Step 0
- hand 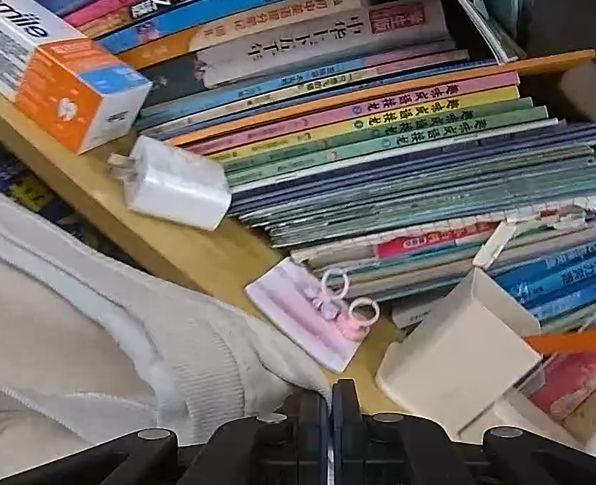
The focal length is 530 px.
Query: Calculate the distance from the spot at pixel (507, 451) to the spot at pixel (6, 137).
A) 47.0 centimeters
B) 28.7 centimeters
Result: B) 28.7 centimeters
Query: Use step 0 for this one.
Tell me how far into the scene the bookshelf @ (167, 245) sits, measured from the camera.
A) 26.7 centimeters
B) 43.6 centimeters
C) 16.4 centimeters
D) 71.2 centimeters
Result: A) 26.7 centimeters
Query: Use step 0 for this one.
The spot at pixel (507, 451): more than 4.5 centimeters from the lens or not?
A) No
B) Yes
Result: B) Yes
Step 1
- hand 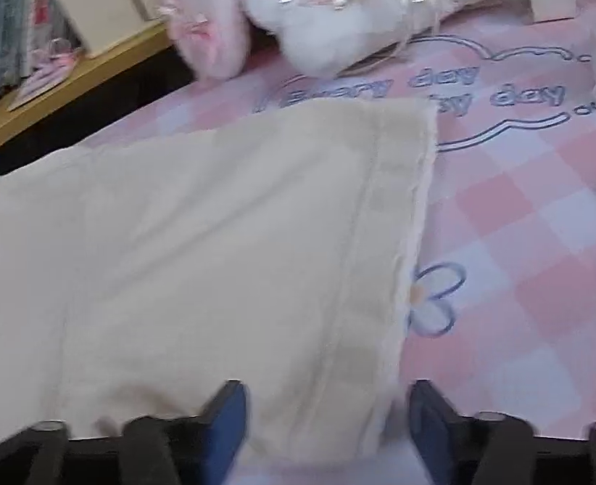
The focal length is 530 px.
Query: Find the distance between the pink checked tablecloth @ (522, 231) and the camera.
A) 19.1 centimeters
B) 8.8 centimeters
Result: A) 19.1 centimeters
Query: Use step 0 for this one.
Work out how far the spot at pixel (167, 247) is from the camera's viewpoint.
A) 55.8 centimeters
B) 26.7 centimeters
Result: B) 26.7 centimeters
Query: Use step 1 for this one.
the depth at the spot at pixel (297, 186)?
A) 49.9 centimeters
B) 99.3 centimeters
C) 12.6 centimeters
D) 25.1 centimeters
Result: D) 25.1 centimeters
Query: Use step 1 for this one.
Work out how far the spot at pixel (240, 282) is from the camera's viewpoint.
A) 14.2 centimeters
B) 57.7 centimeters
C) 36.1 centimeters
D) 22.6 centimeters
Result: D) 22.6 centimeters
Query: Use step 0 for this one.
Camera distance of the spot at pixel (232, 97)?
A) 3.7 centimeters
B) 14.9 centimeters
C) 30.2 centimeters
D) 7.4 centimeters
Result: C) 30.2 centimeters
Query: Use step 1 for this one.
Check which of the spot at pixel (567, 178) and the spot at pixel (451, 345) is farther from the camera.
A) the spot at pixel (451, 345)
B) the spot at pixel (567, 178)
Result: B) the spot at pixel (567, 178)
